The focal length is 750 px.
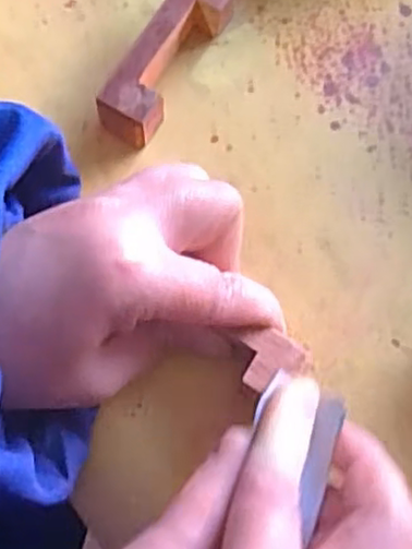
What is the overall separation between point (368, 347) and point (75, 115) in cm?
14.9

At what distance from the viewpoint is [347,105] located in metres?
0.312

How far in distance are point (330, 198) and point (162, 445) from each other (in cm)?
11.6

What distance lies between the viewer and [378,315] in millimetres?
288

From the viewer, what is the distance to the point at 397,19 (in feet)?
1.061

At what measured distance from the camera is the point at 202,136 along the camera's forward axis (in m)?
0.306

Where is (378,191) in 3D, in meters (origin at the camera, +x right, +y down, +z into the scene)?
(0.070, -0.034, 0.301)

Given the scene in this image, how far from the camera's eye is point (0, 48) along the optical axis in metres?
0.310

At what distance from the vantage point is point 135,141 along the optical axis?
29.1 cm

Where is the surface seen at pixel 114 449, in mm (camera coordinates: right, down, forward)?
(-32, 62, 274)

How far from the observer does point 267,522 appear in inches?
8.43

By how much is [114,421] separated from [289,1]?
0.634ft

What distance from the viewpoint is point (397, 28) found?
32.2cm

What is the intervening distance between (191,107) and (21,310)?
0.124m

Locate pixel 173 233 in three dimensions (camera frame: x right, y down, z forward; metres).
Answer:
(-0.011, -0.014, 0.245)

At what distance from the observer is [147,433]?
27.8 centimetres
